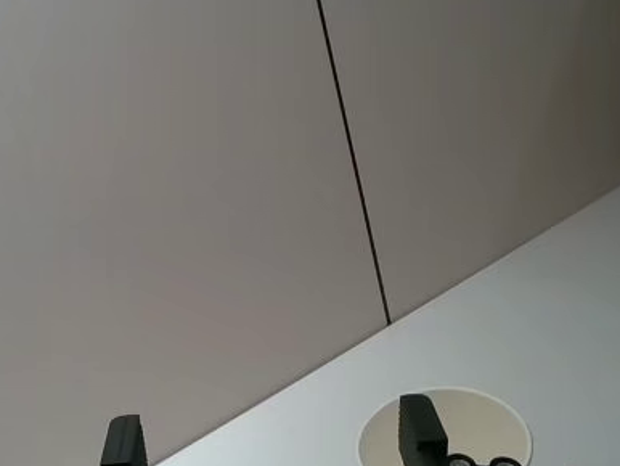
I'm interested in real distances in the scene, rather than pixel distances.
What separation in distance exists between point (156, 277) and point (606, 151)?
56.7cm

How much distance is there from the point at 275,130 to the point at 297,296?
15.4 centimetres

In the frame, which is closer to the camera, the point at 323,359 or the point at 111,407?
the point at 111,407

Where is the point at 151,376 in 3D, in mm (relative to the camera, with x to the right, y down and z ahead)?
(-132, 119, 517)

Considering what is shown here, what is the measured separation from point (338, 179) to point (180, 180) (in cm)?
15.4

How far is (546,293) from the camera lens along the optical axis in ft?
2.108

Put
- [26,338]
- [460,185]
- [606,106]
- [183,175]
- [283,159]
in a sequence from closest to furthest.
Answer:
1. [26,338]
2. [183,175]
3. [283,159]
4. [460,185]
5. [606,106]

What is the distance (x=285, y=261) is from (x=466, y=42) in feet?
0.915

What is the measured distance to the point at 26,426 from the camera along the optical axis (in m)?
0.464

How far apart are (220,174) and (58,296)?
0.160 meters

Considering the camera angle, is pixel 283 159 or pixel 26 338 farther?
pixel 283 159

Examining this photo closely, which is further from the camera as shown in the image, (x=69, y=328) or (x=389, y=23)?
(x=389, y=23)

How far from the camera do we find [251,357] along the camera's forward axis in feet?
1.872

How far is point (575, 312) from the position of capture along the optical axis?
0.606m

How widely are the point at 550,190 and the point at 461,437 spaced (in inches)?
17.93

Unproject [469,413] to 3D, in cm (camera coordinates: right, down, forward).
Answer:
(8.7, 10.0, 36.2)

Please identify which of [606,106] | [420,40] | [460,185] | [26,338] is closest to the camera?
[26,338]

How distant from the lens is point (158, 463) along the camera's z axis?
1.743 ft

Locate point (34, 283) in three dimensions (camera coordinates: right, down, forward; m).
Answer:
(-0.202, 0.037, 0.447)

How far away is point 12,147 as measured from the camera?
41.9cm

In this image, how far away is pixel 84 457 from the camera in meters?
0.497

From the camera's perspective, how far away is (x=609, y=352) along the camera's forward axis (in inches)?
21.49

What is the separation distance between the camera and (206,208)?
20.26 inches
